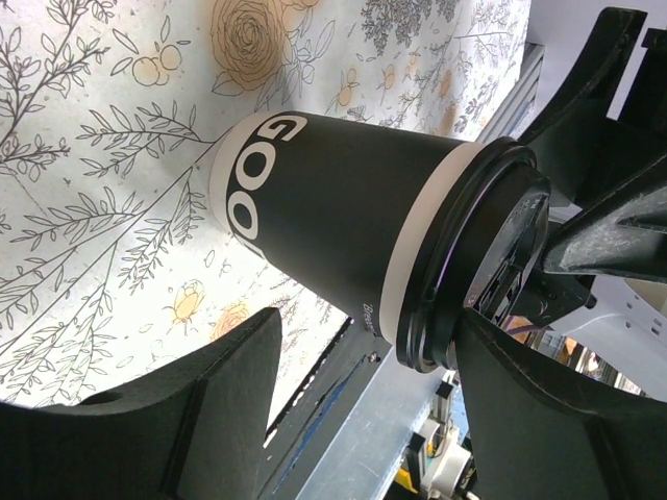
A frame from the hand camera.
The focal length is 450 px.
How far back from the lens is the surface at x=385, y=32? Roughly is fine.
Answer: roughly 256 mm
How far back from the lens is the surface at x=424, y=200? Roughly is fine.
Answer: roughly 132 mm
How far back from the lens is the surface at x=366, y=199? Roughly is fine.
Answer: roughly 144 mm
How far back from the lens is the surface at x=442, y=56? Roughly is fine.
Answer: roughly 328 mm
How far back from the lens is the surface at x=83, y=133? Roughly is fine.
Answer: roughly 145 mm
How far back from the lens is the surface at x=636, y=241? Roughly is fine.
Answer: roughly 177 mm
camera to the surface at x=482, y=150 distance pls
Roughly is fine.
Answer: roughly 135 mm
